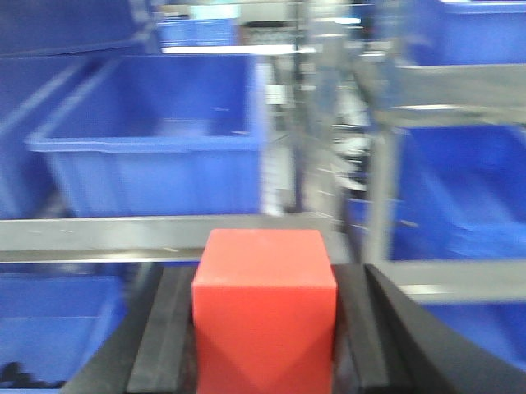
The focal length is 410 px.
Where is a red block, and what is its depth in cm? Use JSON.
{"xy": [264, 286], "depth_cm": 9.4}
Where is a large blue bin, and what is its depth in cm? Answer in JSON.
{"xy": [168, 155], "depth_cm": 64.5}
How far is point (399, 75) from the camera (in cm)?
67.9
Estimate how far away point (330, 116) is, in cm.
66.5
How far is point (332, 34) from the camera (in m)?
0.626
